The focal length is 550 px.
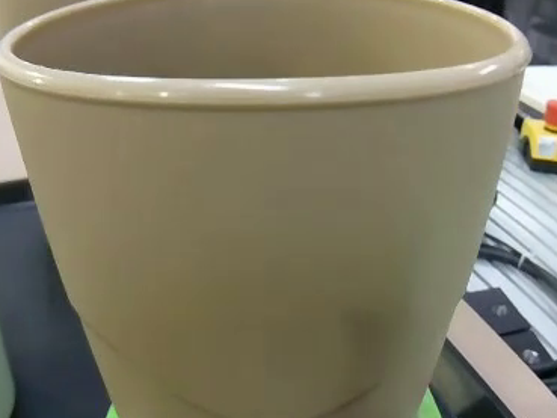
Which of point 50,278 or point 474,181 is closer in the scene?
point 474,181

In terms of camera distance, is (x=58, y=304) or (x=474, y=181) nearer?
(x=474, y=181)

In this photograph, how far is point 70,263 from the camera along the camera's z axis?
0.069 meters

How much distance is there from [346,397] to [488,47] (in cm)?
5.8

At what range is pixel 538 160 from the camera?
0.752 metres

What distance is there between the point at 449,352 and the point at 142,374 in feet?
0.593

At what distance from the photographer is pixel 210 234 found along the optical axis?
0.185ft

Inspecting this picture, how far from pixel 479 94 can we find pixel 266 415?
51mm

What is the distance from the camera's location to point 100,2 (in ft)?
0.313

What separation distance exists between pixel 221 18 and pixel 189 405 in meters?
0.078

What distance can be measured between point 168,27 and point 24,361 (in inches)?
6.98

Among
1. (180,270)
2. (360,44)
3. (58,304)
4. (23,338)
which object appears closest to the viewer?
(180,270)

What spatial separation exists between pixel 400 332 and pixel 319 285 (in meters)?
0.018

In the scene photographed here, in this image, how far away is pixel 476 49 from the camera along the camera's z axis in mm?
86

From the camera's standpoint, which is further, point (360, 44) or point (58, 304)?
point (58, 304)

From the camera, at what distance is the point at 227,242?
0.057 metres

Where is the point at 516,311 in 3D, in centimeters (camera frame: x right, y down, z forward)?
(22.0, 9.3, 46.7)

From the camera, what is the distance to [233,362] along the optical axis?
0.068 meters

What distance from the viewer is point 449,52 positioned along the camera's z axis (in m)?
0.094

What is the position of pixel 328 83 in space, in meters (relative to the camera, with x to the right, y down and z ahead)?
(0.005, -0.012, 0.050)

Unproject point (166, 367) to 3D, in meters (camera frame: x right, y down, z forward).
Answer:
(-0.015, 0.021, 0.071)

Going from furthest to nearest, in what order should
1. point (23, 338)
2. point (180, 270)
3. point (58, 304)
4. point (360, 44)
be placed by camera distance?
point (58, 304)
point (23, 338)
point (360, 44)
point (180, 270)

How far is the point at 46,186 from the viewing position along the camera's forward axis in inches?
2.49
